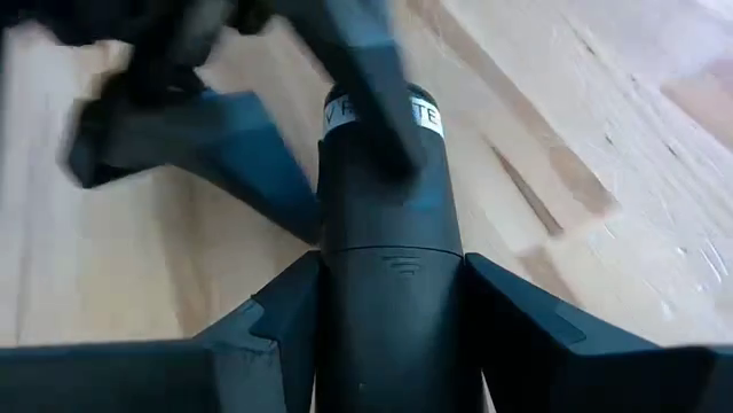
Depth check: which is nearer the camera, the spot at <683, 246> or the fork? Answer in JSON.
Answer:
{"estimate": null}
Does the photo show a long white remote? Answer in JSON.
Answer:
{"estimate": false}
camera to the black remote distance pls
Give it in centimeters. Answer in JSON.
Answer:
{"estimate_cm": 9.5}
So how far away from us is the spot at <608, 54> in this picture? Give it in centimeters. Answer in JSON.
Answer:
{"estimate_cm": 18.7}
